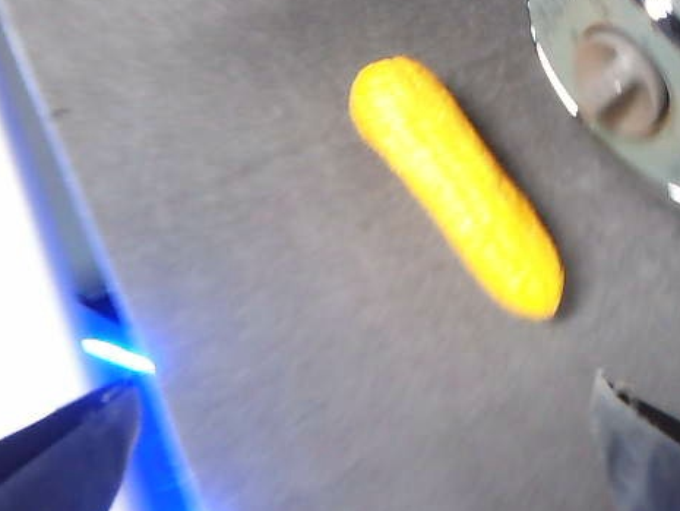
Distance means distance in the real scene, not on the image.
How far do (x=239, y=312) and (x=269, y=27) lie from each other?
0.144 meters

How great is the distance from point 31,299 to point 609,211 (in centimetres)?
27.2

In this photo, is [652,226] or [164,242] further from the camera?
[164,242]

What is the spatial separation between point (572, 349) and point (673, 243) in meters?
0.066

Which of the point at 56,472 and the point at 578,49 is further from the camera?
the point at 578,49

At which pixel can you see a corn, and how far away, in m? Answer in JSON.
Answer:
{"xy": [456, 186], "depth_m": 0.273}

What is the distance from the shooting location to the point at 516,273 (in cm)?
26.6

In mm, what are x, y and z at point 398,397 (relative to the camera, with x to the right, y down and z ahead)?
(26, 62, 287)

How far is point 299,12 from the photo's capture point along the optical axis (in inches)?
13.20

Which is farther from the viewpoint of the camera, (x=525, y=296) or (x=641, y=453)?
(x=525, y=296)

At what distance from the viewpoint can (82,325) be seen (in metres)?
0.317

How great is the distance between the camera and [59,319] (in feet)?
1.046

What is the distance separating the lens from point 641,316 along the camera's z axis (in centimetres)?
28.2

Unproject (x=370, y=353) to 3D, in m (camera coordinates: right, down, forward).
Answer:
(0.014, 0.044, 0.293)

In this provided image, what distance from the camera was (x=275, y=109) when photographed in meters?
0.325

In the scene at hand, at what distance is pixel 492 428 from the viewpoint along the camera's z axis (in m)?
0.279

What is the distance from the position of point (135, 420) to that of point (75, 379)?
0.223m

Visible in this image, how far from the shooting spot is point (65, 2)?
0.353 metres
